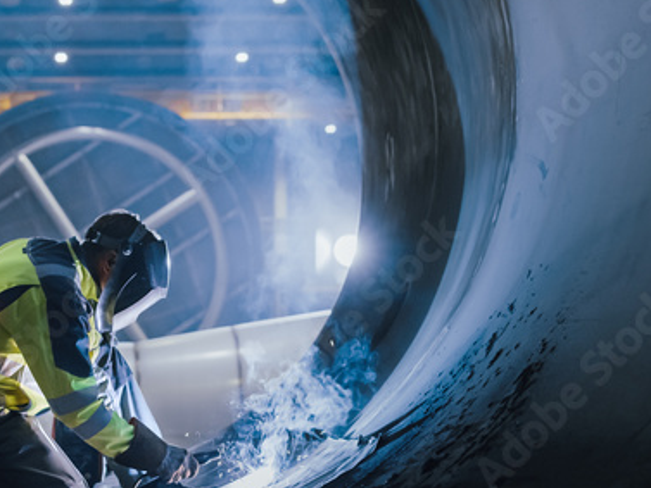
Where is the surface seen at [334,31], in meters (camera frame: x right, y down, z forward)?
(0.03, -0.93, 4.55)

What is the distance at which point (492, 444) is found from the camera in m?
2.14

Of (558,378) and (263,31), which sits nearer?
(558,378)

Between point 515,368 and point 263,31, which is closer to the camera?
point 515,368

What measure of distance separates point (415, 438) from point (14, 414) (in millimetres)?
1447

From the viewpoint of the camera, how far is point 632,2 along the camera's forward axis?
2.24m

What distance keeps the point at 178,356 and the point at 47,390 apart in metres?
3.12

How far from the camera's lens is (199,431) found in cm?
613

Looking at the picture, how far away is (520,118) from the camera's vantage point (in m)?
2.89

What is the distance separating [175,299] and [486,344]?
5799 millimetres

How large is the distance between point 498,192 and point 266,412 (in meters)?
2.46

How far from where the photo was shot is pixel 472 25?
3.28 metres

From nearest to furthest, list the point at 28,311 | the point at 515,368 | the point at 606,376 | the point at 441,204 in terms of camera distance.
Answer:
the point at 606,376, the point at 515,368, the point at 28,311, the point at 441,204

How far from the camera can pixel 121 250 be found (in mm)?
3369

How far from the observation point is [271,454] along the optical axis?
414 centimetres

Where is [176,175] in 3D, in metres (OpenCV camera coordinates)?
(-1.19, -0.55, 8.06)

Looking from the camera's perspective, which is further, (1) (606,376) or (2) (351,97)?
(2) (351,97)

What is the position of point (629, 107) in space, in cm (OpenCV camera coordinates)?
(62, -28, 226)

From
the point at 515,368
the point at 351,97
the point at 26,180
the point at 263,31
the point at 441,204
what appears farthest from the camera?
the point at 263,31

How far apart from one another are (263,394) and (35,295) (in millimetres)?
2840

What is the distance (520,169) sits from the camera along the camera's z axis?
9.38 ft

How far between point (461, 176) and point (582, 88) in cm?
117

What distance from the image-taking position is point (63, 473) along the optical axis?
10.7 feet
